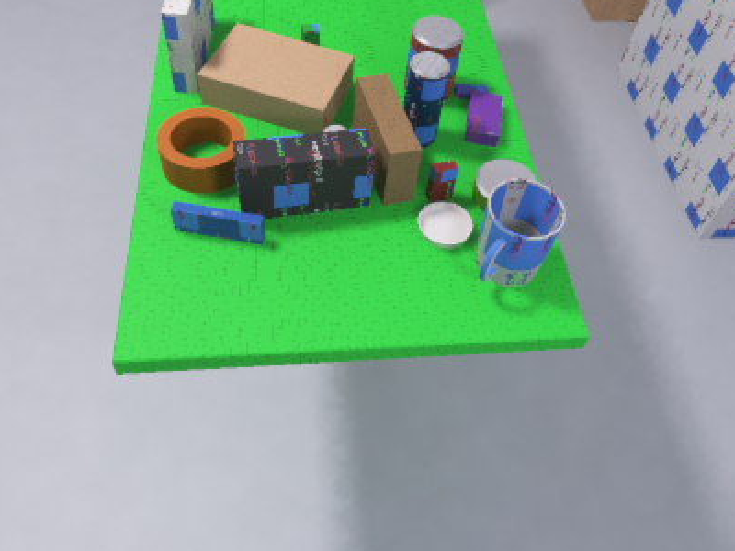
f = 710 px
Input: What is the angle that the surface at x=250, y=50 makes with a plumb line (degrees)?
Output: 90
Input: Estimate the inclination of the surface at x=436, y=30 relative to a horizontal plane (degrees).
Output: 0
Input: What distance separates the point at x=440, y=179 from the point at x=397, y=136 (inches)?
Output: 3.2
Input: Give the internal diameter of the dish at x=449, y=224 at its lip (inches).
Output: 2.6
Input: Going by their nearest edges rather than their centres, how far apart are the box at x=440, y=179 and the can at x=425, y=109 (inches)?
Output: 3.1
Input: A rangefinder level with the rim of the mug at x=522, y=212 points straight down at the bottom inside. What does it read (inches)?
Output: 3.9
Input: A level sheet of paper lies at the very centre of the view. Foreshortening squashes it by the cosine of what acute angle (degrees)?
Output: 35
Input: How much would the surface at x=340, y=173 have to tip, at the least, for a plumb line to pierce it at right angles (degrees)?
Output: 90
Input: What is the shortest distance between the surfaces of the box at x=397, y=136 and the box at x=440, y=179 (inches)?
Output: 0.8
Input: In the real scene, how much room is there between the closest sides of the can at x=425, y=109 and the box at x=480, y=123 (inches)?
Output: 1.6
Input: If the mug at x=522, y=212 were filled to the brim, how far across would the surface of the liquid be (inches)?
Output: 3.4
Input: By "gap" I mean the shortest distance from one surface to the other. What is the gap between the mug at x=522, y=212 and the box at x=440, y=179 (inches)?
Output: 2.9
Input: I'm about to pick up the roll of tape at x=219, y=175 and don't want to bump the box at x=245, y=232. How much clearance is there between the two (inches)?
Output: 1.9
